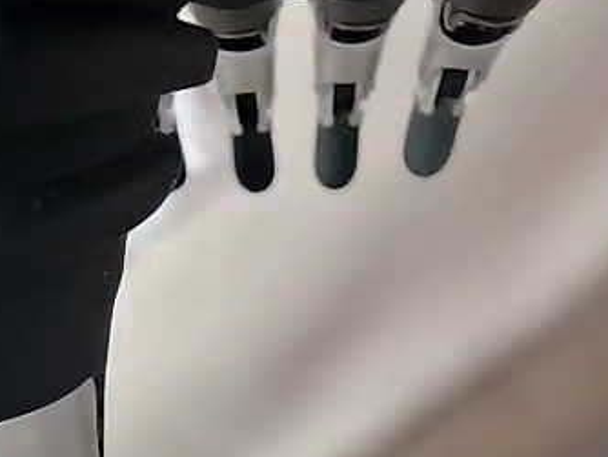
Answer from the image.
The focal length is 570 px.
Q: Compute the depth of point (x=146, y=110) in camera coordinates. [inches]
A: 2.5 inches
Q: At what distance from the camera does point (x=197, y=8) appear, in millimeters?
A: 110 millimeters
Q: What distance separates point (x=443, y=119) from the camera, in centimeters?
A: 16.9 centimeters
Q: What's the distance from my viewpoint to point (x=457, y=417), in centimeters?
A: 37.4 centimeters
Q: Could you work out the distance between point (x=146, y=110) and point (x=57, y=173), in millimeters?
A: 14 millimeters
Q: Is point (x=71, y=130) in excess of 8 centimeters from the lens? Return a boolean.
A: False
